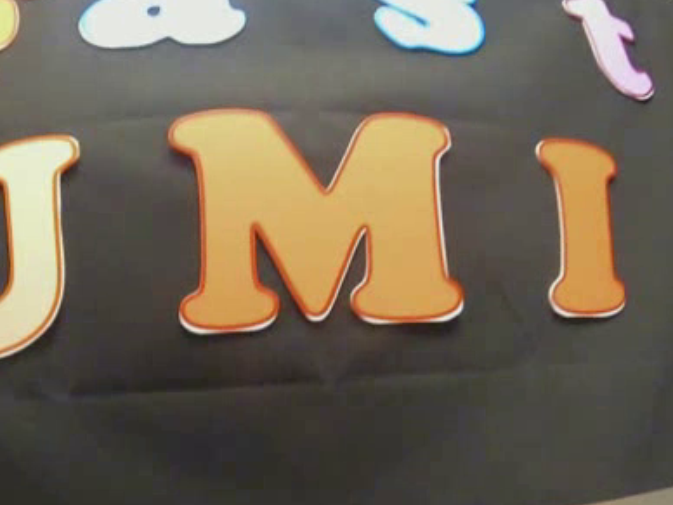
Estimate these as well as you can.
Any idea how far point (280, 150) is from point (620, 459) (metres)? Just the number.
0.725
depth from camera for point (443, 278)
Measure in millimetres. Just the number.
734
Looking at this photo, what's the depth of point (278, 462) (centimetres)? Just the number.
62.0
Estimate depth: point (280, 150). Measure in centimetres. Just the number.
72.0
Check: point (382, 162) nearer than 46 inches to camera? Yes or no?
Yes.
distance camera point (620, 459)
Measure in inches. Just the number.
29.7
